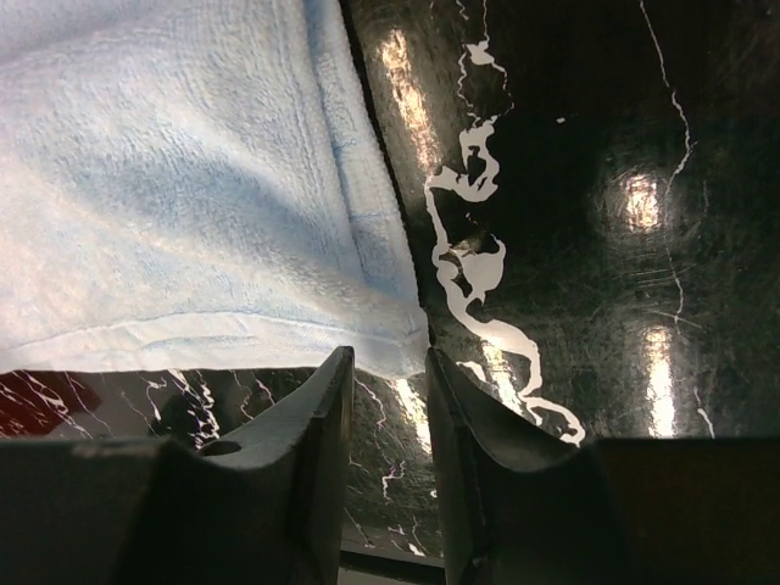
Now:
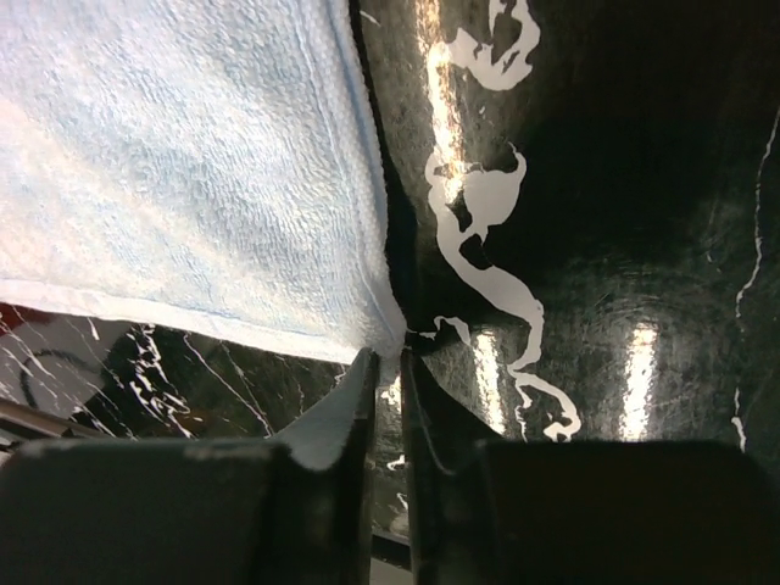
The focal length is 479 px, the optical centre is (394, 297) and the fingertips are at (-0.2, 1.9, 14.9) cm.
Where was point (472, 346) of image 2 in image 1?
[487, 381]
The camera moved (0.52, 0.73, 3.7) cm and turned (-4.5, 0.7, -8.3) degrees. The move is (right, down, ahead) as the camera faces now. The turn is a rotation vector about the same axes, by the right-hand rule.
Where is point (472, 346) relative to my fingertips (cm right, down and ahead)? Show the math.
In image 1: (487, 381)
Lens distortion: small
Corrected for the turn = (487, 381) rotated by (4.5, -0.7, 8.3) degrees = (470, 355)
Shift in y = 355 − 346 = 9 px, too small to triangulate
Depth ≈ 14.0 cm
Right of the camera = (x − centre x) × depth / focal length = (472 − 394) × 14.0 / 479 = 2.3 cm
Down from the camera = (y − centre y) × depth / focal length = (346 − 297) × 14.0 / 479 = 1.4 cm
Offset = (right, down, depth) − fingertips = (2.3, 1.4, 14.0) − (-0.2, 1.9, 14.9) = (2.5, -0.5, -0.9) cm
Between the fingers? maybe
